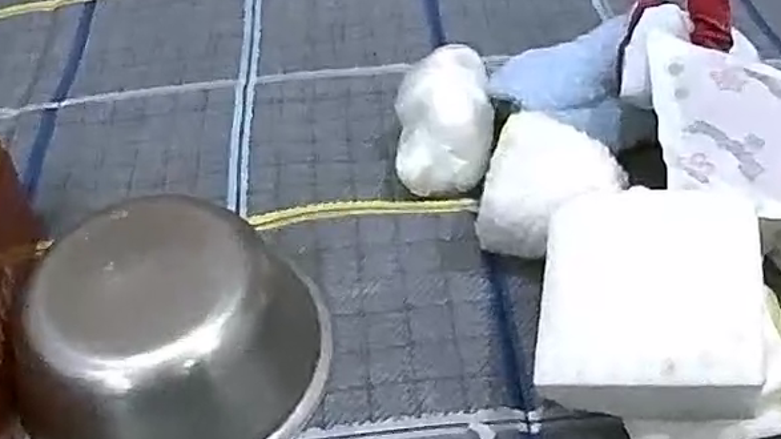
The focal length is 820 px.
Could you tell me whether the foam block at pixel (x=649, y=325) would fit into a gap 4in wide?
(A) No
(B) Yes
B
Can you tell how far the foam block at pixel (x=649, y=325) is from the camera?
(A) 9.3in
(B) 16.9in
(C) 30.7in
A
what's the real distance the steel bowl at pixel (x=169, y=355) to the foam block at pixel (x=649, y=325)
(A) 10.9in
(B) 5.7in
B
